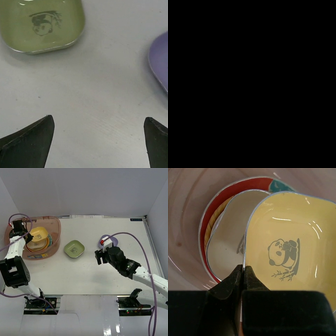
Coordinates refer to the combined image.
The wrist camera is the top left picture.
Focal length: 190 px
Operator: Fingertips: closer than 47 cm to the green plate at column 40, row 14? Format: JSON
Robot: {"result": true}
